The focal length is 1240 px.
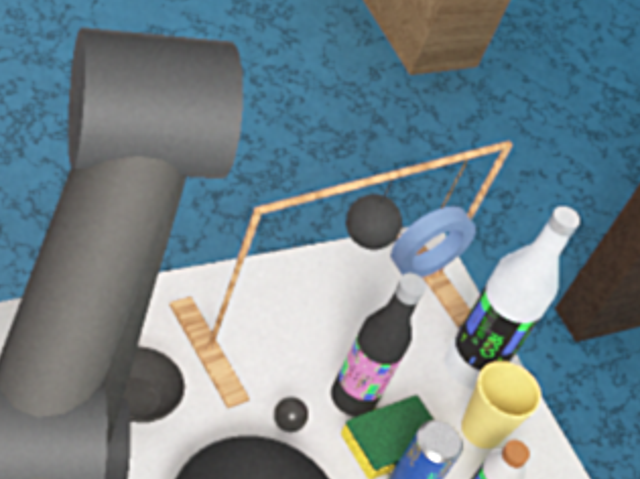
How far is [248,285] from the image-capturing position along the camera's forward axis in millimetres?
1602

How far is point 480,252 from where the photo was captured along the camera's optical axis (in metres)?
2.663

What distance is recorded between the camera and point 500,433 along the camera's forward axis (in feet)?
4.916

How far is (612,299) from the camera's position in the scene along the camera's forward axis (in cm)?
246.4

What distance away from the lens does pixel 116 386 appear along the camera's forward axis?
3.722 feet

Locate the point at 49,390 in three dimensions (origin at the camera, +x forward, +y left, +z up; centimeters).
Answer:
(87.7, 19.1, -10.7)

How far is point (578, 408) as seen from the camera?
2.461m

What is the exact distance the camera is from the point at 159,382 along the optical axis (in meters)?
1.463

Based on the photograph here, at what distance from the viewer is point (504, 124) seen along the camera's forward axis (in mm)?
2952

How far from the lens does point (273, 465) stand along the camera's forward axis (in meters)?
1.414
